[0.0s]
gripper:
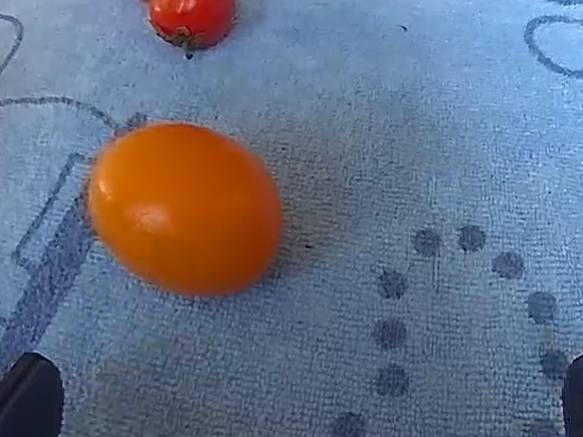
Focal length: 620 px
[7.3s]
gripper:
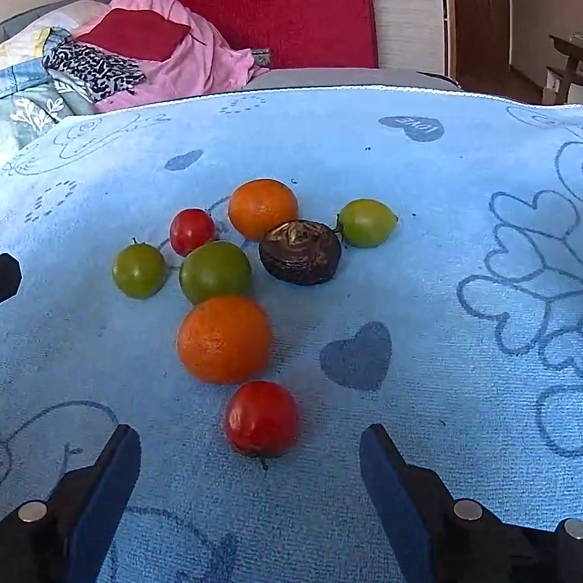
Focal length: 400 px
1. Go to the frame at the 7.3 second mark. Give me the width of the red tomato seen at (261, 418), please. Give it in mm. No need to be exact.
27 mm
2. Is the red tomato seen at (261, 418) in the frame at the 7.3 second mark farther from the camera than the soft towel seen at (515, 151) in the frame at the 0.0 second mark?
no
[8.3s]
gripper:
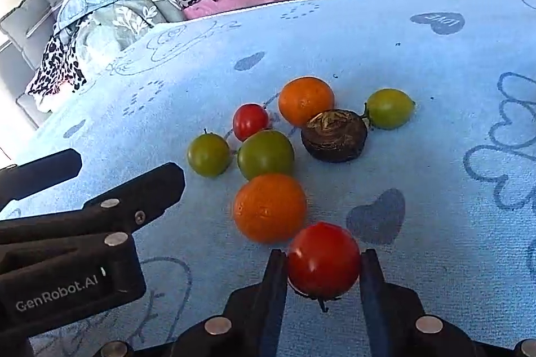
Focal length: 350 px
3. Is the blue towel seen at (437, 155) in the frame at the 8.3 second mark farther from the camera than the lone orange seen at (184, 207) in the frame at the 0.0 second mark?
yes
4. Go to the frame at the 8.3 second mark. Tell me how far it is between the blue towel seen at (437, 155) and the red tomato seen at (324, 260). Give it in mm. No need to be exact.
124 mm
